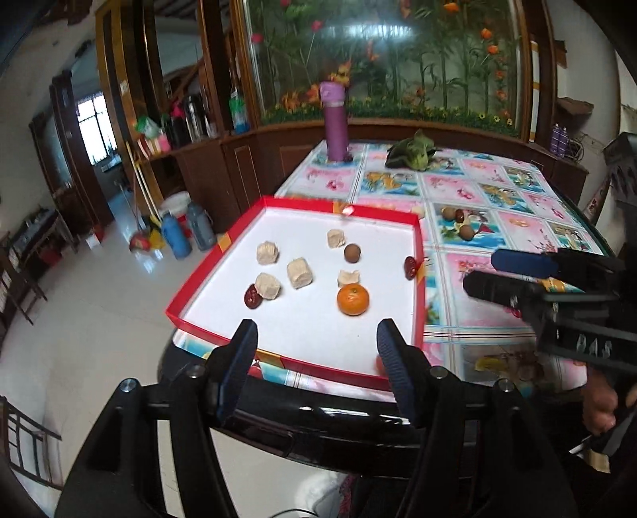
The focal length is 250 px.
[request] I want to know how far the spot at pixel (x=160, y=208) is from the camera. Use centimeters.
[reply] 167.2 cm.
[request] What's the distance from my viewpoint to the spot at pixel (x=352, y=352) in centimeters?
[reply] 21.6 cm.
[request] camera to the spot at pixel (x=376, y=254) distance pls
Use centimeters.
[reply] 31.6 cm.
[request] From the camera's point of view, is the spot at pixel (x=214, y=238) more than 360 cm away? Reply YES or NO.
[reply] NO.
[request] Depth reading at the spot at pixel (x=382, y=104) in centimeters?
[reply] 119.5 cm.
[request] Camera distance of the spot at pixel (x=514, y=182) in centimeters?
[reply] 48.3 cm.
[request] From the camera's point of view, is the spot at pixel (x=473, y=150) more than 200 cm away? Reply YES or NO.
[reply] NO.
